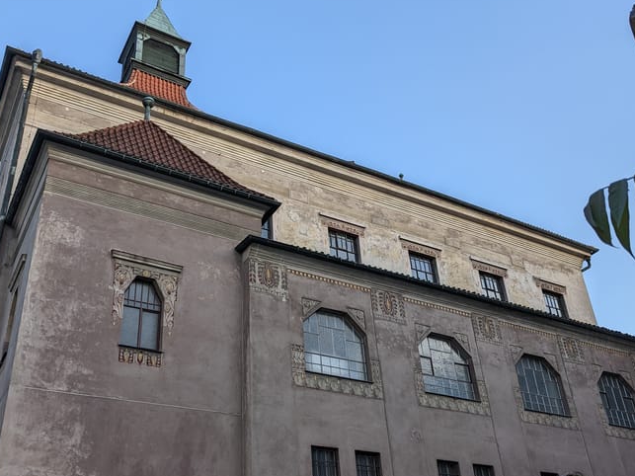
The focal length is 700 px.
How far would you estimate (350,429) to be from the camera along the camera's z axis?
50.5ft

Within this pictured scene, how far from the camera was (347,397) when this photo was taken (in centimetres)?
1575

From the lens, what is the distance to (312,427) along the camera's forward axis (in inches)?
586

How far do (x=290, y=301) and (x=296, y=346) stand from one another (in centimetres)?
111

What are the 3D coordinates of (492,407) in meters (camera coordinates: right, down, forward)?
(4.47, 4.33, 18.05)

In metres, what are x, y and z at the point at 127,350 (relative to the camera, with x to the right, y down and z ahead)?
(-3.74, 2.21, 13.82)

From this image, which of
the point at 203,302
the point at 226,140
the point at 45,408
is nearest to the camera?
the point at 45,408

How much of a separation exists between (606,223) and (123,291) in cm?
1288

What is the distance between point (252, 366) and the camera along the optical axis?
1478 centimetres

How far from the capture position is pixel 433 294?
61.9 feet

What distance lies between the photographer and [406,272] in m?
23.2

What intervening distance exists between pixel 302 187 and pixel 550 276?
11.0 metres

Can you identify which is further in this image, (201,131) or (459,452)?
(201,131)

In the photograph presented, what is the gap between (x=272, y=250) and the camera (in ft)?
54.5

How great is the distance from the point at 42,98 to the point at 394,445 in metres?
13.4

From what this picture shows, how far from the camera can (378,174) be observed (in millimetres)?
24687

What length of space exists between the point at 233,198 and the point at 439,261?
9.86 m

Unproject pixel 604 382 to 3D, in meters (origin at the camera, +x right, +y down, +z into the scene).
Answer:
(8.78, 4.42, 21.60)

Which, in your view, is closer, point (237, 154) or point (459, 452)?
point (459, 452)

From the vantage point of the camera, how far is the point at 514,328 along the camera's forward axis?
66.0 feet

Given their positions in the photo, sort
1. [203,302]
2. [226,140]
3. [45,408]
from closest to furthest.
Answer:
[45,408], [203,302], [226,140]

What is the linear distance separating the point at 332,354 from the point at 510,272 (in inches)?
475

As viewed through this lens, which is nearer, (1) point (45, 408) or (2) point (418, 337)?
(1) point (45, 408)
